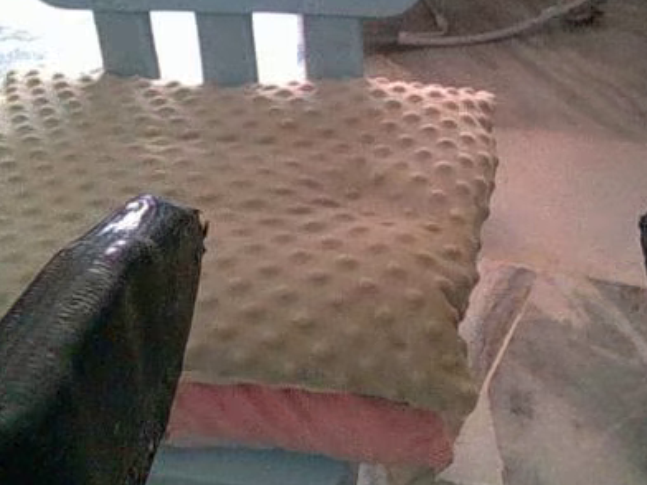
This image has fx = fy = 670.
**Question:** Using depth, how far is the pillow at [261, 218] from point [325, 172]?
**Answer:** ~5.6 centimeters

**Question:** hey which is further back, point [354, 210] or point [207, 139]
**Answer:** point [207, 139]

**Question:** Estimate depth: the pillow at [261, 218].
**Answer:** ~42.0 centimeters

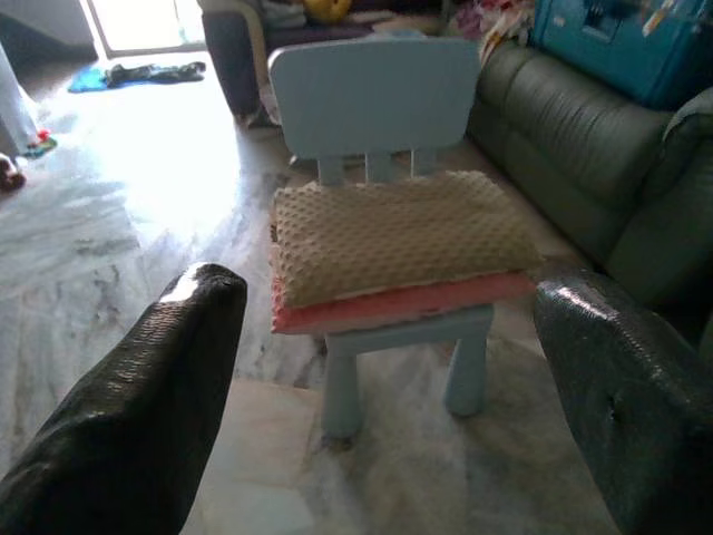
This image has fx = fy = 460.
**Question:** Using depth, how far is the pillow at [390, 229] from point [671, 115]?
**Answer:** ~70.3 centimeters

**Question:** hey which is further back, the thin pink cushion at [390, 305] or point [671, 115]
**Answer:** point [671, 115]

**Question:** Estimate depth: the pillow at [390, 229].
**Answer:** ~75.5 centimeters

